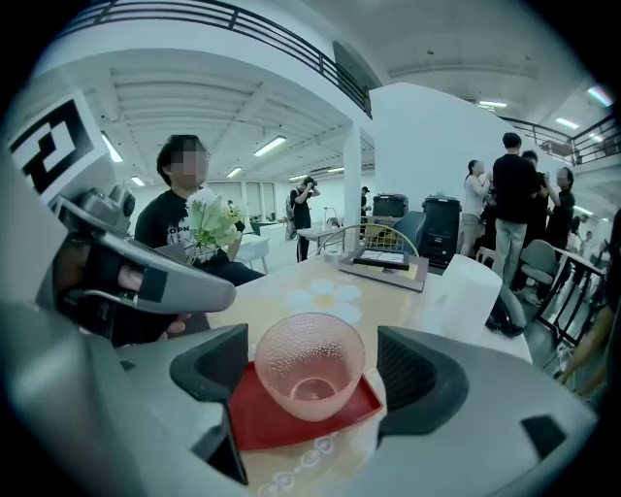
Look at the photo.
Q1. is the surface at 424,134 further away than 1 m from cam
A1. Yes

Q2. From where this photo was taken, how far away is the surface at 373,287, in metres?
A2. 0.331

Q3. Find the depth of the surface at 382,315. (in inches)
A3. 9.5

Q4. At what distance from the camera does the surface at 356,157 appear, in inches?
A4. 85.2

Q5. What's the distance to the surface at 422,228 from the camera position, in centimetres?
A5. 100.4

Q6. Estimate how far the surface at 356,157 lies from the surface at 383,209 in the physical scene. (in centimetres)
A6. 99.2

